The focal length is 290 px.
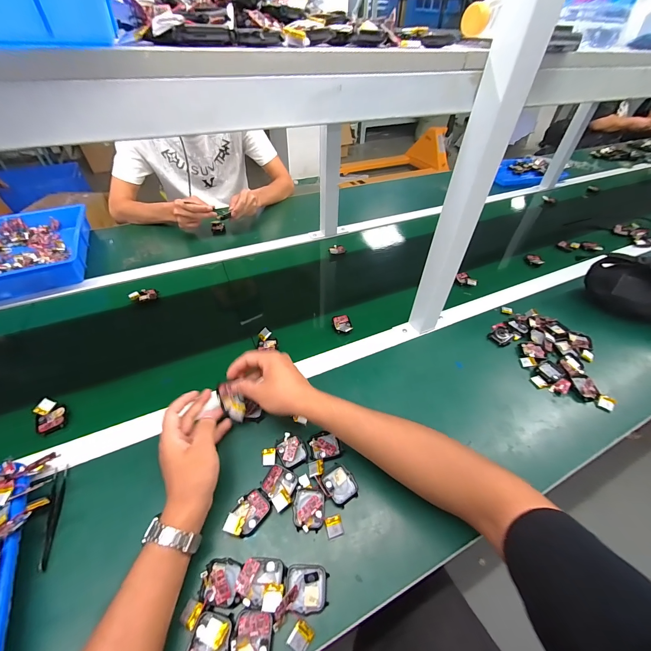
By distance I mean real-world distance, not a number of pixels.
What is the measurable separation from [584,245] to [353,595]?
38.69 inches

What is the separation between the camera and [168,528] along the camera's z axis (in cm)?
30.3

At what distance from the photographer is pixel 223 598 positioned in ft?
0.99

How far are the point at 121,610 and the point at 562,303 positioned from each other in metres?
0.88

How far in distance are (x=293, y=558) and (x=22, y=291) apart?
0.76 metres

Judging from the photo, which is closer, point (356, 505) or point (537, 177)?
point (356, 505)

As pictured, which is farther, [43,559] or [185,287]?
[185,287]

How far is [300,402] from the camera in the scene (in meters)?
0.38

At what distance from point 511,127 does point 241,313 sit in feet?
3.48

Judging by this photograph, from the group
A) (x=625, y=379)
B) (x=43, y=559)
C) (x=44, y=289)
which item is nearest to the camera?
(x=43, y=559)

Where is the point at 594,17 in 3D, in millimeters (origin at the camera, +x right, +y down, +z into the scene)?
(406, -464, 442)

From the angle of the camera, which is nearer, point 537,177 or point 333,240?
point 333,240

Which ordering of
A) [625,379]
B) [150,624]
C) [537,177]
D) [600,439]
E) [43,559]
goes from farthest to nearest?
[537,177], [625,379], [600,439], [43,559], [150,624]

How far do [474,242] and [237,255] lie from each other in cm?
121.1

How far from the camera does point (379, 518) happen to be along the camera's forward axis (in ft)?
1.20

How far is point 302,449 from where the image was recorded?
0.42m

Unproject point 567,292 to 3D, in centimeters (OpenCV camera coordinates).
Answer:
(54.6, -7.5, 66.2)

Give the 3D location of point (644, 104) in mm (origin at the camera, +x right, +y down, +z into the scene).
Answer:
(1804, -1251, 1655)

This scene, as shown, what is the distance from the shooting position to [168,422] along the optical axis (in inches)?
14.18

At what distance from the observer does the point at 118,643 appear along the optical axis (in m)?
0.24

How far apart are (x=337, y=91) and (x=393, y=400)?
40.8 cm

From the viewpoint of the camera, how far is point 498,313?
0.63 meters

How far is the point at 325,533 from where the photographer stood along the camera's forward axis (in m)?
0.35
